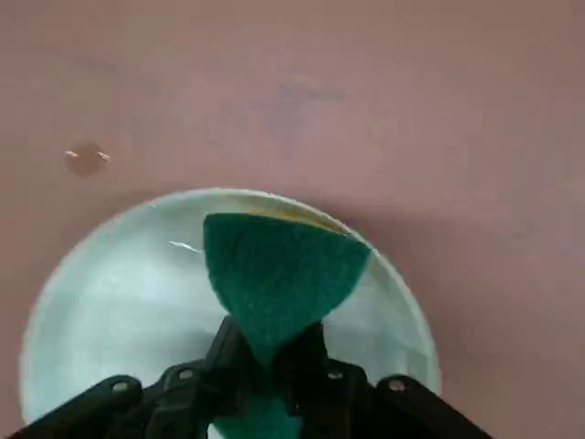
Would you say the surface at column 107, row 132 sits under 0.072 metres away from the camera? Return a boolean.
=> false
Along the viewing direction, how far away is the surface at column 473, row 295? Use metres. Leave out the unit.
=> 0.169
Where along the depth axis is the surface at column 96, row 251, counting from the camera? Use metres. Leave out the unit.
=> 0.155
Now find how far the surface at column 107, row 132 is from the surface at column 492, row 285. Use metres. Leave out the unit.
=> 0.196
